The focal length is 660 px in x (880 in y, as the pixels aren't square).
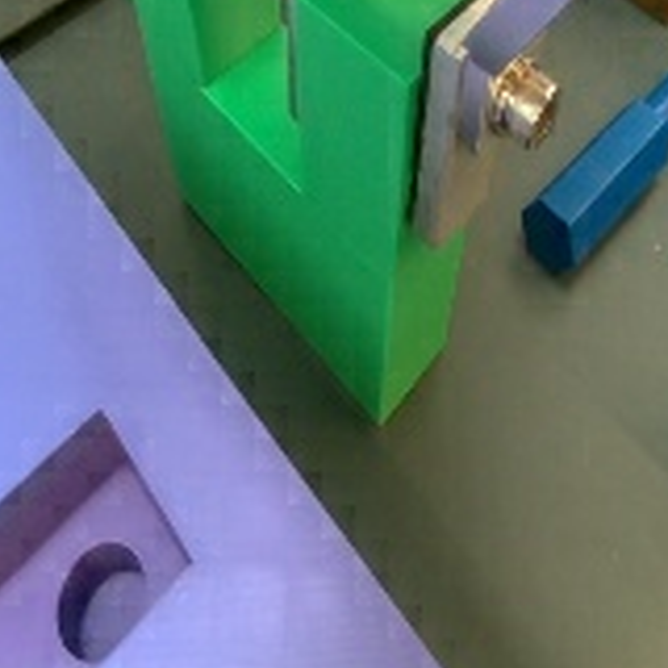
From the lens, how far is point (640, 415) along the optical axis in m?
0.19

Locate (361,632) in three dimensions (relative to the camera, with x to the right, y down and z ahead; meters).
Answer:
(0.005, 0.039, 0.118)

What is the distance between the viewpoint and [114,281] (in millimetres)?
152

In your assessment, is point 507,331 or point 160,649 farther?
point 507,331

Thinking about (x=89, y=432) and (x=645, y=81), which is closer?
(x=89, y=432)

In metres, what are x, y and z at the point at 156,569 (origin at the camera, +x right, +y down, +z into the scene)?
(-0.039, 0.038, 0.145)

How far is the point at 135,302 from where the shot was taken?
150 mm

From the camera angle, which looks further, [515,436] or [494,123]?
[515,436]

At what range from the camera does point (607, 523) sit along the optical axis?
181 mm

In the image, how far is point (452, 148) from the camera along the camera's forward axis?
12.2 cm

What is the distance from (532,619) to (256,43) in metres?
0.14

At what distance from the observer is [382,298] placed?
160 millimetres

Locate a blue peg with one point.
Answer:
[624,156]

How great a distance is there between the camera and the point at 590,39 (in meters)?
0.27

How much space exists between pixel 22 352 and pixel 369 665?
0.09 m

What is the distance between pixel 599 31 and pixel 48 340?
0.24 meters

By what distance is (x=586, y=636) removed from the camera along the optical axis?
0.17 m

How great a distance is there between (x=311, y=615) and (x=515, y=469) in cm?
8.9
